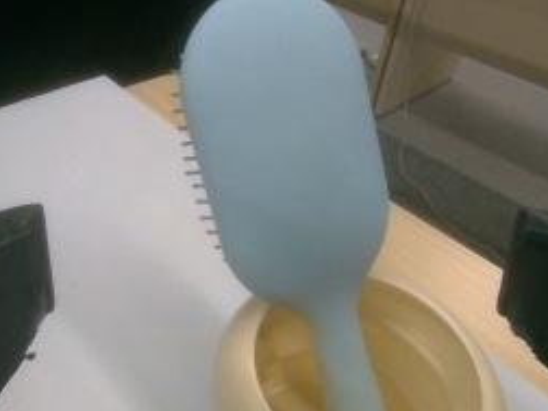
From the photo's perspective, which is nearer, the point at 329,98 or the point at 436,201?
the point at 329,98

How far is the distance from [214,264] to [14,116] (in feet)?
0.87

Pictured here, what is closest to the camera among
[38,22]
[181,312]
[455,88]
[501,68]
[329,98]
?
[329,98]

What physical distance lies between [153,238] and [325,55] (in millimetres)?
213

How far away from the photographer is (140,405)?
245 millimetres

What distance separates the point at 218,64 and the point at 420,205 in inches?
55.57

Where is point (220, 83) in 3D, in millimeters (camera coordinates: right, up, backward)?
(-17, 40, -151)

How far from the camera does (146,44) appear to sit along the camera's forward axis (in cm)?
133.6

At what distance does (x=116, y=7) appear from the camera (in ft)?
3.92

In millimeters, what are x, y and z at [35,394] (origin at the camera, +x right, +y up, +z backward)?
(-126, -100, -241)

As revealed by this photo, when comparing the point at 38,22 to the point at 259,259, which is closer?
the point at 259,259

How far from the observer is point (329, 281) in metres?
0.18

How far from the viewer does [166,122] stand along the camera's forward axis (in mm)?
445

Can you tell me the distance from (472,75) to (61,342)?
2291 millimetres

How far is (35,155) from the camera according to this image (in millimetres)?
388

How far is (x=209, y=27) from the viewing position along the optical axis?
0.15m

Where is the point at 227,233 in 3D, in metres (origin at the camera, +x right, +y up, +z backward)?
(-0.016, -0.010, -0.163)

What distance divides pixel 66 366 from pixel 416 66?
1790 mm

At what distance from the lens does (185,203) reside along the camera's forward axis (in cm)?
36.4

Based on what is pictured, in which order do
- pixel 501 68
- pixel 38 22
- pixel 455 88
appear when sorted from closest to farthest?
pixel 38 22, pixel 501 68, pixel 455 88

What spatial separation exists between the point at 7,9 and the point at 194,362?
40.44 inches

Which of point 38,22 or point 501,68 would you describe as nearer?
point 38,22

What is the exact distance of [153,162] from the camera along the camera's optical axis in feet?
1.30
